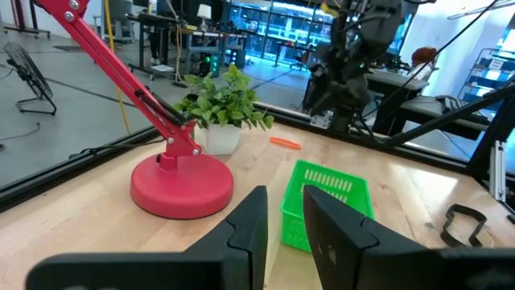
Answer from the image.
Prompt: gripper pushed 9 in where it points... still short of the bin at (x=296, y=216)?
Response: No.

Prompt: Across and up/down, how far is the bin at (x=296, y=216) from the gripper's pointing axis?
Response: Right by 31 mm, down by 117 mm.

